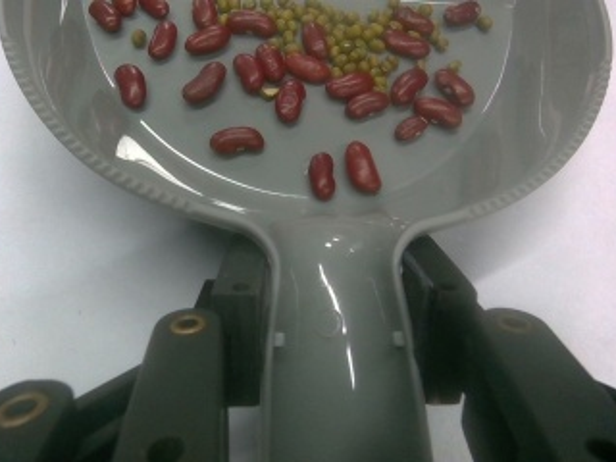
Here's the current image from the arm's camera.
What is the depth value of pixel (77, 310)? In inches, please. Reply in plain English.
In camera coordinates, pixel (77, 310) has a depth of 4.4 inches.
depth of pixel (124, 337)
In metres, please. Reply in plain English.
The range from the camera to pixel (124, 337) is 0.111 metres.
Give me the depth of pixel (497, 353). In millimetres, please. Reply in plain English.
Pixel (497, 353) sits 63 millimetres from the camera.
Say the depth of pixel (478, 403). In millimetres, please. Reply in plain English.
The z-distance from the camera to pixel (478, 403) is 67 millimetres.
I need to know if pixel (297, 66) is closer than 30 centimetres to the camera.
yes
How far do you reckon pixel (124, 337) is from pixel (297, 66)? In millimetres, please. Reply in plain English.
The estimated distance from pixel (297, 66) to pixel (124, 337) is 95 millimetres.
